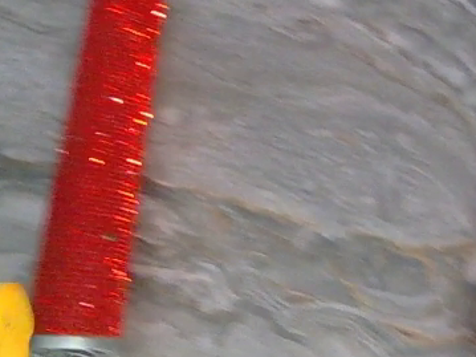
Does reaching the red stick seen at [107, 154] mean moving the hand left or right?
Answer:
Left.
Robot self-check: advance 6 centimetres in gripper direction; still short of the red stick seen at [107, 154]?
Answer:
Yes.
